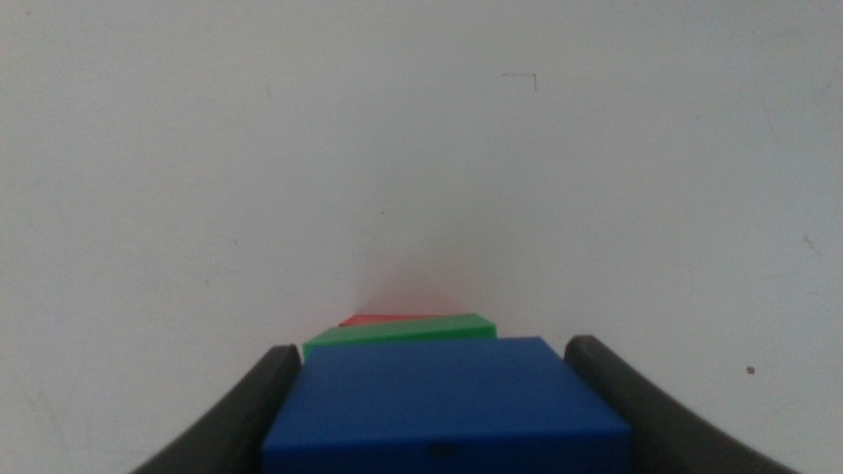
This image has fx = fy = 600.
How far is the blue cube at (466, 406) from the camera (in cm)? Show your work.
Actual size ≈ 5.4 cm
Edges: (281, 408), (605, 405)
Apparent size = √((605 - 281)² + (408 - 405)²) = 324 px
Distance from the camera = focal length · actual size / apparent size = 600 · 5.4 / 324 = 10.0 cm
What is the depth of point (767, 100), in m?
0.264
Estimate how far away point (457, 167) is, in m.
0.256
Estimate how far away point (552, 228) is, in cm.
25.6
